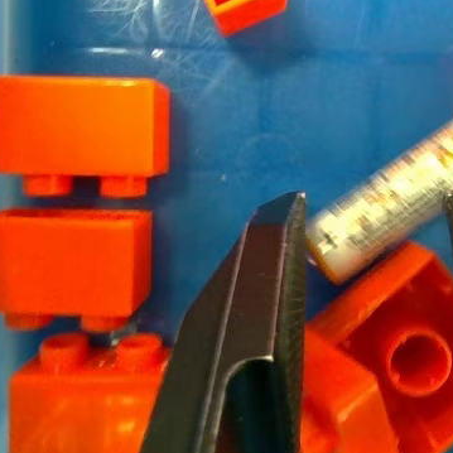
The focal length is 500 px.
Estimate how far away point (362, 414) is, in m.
0.086
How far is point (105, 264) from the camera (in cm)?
10.0
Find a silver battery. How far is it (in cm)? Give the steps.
Position in the image: (406, 194)
Opposite edges: (386, 166), (426, 221)
Size in the image = √((426 - 386)² + (221 - 166)²) = 68 px
Actual size ≈ 1.6 cm
Depth = focal length × actual size / size in the image = 500 × 1.6 / 68 = 11.8 cm
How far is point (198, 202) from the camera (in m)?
0.120
